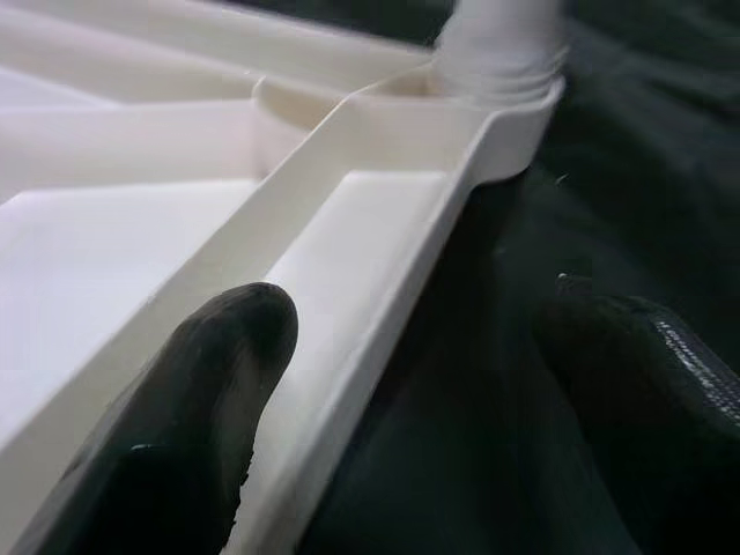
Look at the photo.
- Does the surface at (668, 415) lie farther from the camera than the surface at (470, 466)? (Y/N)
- N
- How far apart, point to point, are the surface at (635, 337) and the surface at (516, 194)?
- 15.1 cm
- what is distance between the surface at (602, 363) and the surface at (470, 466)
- 5.5 cm
